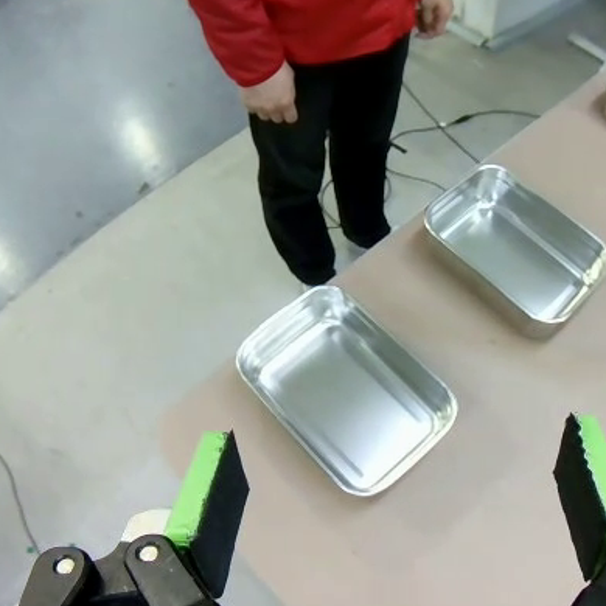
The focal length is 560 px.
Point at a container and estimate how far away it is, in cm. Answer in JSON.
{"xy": [361, 404], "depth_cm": 53.5}
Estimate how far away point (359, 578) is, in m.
0.450
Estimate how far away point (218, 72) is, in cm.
213.4
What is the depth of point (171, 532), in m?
0.099
